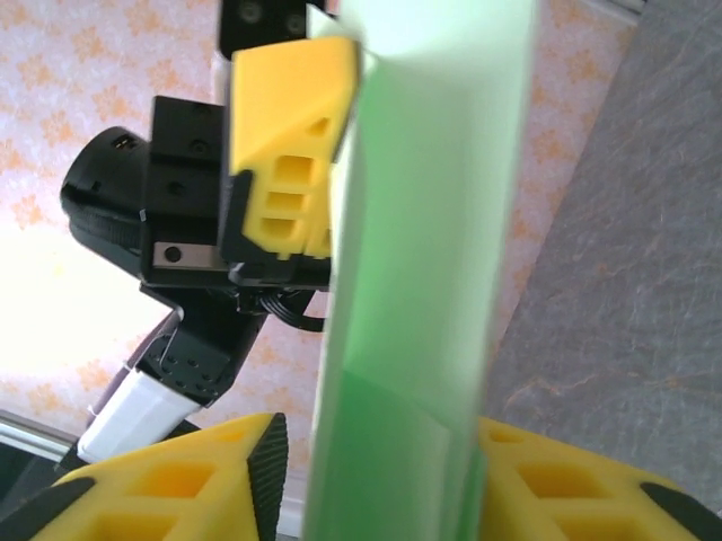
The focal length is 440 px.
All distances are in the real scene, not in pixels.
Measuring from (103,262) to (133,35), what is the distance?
349 millimetres

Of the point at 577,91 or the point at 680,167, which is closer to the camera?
the point at 680,167

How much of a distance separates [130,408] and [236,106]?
30.2cm

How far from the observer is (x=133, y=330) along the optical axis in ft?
2.31

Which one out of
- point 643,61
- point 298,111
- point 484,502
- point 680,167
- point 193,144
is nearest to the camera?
point 484,502

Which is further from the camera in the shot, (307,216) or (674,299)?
(674,299)

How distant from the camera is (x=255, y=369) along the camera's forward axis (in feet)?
2.32

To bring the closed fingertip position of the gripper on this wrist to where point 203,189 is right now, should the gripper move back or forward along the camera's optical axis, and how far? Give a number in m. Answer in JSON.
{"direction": "forward", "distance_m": 0.067}

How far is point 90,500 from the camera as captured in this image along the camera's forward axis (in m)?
0.06

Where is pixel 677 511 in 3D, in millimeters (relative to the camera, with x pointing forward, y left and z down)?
(56, -40, 31)

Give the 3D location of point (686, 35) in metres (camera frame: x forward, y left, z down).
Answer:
(0.518, -0.380, -0.274)

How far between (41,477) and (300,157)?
3.155 ft

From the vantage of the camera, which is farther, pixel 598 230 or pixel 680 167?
pixel 598 230

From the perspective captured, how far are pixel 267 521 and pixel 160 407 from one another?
27.7 cm

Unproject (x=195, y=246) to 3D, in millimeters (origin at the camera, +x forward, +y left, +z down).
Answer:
(161, 62, -8)

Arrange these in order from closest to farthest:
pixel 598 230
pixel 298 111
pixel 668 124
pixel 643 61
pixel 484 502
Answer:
pixel 484 502
pixel 298 111
pixel 668 124
pixel 598 230
pixel 643 61

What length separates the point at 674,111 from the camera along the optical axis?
482 mm

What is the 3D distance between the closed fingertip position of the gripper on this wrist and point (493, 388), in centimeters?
60.1

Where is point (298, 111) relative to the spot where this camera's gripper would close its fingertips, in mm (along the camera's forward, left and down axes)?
(8, 16, -71)

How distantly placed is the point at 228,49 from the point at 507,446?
0.17m

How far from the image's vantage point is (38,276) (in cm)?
69.6

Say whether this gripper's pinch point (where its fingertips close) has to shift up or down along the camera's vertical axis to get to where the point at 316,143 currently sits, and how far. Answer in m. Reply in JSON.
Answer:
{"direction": "up", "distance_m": 0.065}

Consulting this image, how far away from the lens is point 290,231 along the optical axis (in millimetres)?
133

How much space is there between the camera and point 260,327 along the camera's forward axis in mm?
295

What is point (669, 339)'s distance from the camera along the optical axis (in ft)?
1.20

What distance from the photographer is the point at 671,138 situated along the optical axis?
18.41 inches

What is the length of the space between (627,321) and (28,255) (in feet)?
2.74
